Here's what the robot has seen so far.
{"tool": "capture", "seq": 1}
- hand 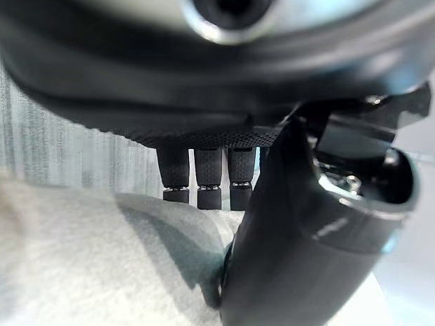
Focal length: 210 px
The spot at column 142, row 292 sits 2.9 inches from the camera.
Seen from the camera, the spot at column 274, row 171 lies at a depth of 2.5 inches.
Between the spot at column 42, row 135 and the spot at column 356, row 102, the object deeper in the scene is the spot at column 42, row 135.
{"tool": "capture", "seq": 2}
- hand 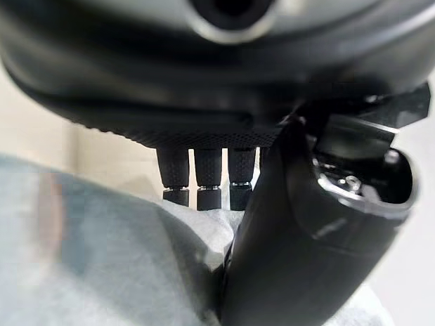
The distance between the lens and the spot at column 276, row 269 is 2.6 inches.
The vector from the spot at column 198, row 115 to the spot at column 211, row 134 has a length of 0.6 inches.
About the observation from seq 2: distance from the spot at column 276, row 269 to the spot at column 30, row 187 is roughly 4.3 inches
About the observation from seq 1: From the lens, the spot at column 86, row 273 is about 2.6 inches away.
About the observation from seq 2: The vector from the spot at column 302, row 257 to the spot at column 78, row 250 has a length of 3.1 inches.
